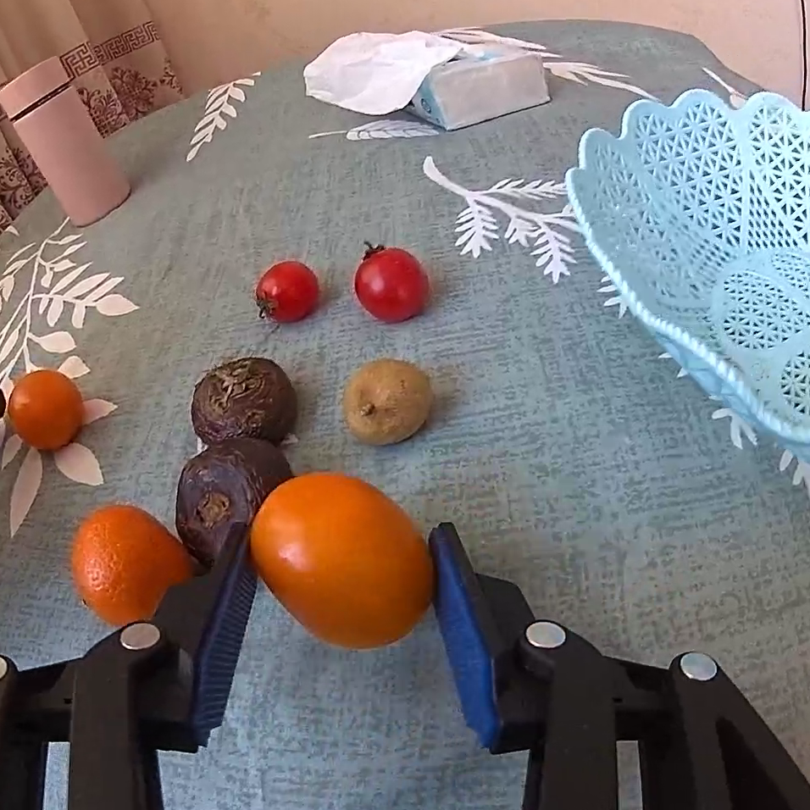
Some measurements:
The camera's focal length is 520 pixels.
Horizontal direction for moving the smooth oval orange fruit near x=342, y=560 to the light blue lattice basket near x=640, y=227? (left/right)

right

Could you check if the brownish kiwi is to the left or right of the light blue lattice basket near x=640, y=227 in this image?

left

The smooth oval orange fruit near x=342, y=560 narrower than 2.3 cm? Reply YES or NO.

NO

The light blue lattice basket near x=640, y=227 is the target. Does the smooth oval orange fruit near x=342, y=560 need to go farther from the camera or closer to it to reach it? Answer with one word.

farther

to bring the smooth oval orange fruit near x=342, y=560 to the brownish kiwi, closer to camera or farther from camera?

farther

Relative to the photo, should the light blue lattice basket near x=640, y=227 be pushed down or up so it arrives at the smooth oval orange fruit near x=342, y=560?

down

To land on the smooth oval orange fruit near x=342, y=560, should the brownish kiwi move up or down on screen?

down

